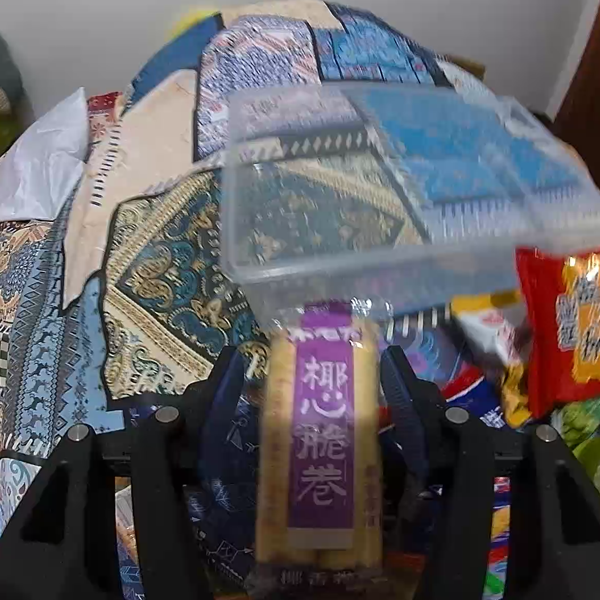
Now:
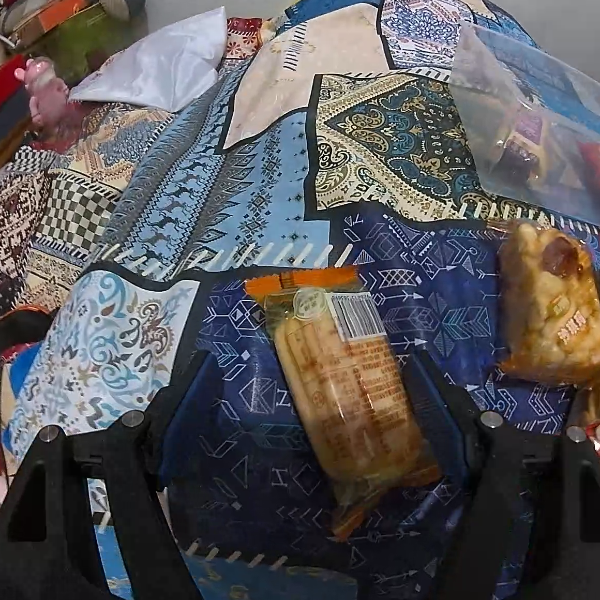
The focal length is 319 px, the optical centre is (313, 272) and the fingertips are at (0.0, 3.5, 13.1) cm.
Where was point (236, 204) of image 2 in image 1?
[70, 387]
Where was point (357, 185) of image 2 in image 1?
[130, 377]
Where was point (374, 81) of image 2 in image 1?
[167, 197]
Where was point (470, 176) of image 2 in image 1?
[249, 317]
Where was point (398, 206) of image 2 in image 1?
[172, 383]
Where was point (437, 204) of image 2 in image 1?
[210, 368]
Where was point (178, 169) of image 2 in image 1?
[34, 341]
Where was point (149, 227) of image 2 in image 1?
[26, 411]
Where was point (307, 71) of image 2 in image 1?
[111, 200]
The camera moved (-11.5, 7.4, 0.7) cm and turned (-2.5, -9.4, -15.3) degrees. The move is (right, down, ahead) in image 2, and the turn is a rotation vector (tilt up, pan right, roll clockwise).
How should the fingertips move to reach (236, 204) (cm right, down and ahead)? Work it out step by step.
Same point in image 1: (70, 387)
Lens distortion: too large to triangulate
Depth ≈ 19.6 cm
Right of the camera ≈ -5.0 cm
Down from the camera ≈ -4.4 cm
Offset = (right, down, depth) − fingertips = (-5.0, -4.4, 19.6) − (0.0, 3.5, 13.1) = (-5.0, -7.9, 6.5) cm
Is that point where the fingertips would close? no
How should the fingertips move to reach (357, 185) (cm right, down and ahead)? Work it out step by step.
Same point in image 1: (130, 377)
Lens distortion: too large to triangulate
Depth ≈ 16.7 cm
Right of the camera = (x − centre x) × depth ÷ focal length = (357 − 313) × 16.7 ÷ 319 = 2.3 cm
Down from the camera = (y − centre y) × depth ÷ focal length = (185 − 272) × 16.7 ÷ 319 = -4.6 cm
Offset = (right, down, depth) − fingertips = (2.3, -4.6, 16.7) − (0.0, 3.5, 13.1) = (2.3, -8.1, 3.6) cm
Is that point where the fingertips would close? no
